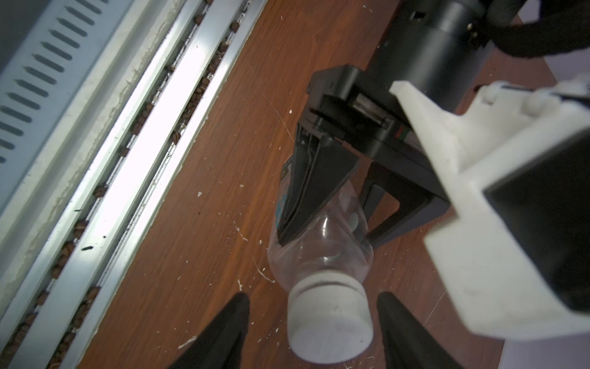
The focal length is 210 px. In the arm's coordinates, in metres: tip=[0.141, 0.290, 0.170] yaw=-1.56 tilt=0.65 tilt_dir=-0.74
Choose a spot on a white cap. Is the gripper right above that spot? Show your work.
White cap: at (328, 315)
Spot straight below the gripper: (306, 303)
Error right in the picture ≈ 0.006 m
Error up in the picture ≈ -0.002 m
Picture right, in the arm's axes = (cos(yaw), sin(yaw)) = (cos(-1.56), sin(-1.56)) = (0.011, -1.000)
Picture up, in the arm's axes = (-sin(yaw), cos(yaw)) = (1.000, 0.011)
Move = error right × picture right + error up × picture up = 0.006 × (0.011, -1.000) + (-0.002) × (1.000, 0.011) = (-0.002, -0.006) m
New position = tip + move = (0.141, 0.290) + (-0.002, -0.006) = (0.139, 0.284) m
Length of the move = √((-0.002)² + (-0.006)²) = 0.006 m
Lined up (within 0.02 m)? 0.006 < 0.02, so yes
